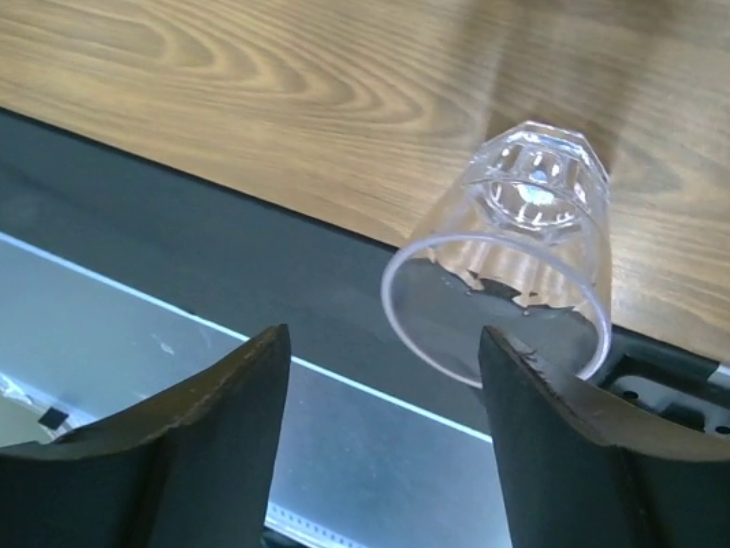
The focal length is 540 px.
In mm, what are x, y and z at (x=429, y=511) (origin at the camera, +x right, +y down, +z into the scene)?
(46, 170, 374)

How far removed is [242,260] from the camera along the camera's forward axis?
0.931 ft

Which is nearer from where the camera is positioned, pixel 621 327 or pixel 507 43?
pixel 507 43

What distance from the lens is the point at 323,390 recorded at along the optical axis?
0.33 meters

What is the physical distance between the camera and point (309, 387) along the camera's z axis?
0.33 metres

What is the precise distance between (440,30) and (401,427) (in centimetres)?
22.5

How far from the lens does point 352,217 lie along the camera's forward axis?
238 mm

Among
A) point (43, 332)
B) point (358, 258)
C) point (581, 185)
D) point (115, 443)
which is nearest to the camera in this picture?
point (115, 443)

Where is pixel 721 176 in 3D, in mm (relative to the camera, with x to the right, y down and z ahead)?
(111, -30, 161)

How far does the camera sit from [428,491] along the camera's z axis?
1.167ft

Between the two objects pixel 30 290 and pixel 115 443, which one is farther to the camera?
pixel 30 290

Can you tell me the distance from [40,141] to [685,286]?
0.32 m

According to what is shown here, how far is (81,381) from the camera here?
500 mm

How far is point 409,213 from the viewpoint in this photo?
222 millimetres

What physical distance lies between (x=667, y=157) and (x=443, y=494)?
0.866ft

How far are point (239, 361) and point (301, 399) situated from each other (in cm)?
24.8

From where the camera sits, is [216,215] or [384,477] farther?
[384,477]

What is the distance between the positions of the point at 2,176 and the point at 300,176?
8.54 inches

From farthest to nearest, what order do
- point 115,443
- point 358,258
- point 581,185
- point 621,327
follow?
1. point 358,258
2. point 621,327
3. point 581,185
4. point 115,443

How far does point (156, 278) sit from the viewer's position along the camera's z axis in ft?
1.08

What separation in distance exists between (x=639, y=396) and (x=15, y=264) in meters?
0.42

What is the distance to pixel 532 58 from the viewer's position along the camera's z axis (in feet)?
0.54

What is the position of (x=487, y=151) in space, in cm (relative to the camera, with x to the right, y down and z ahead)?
(4.0, -4.0, 17.5)
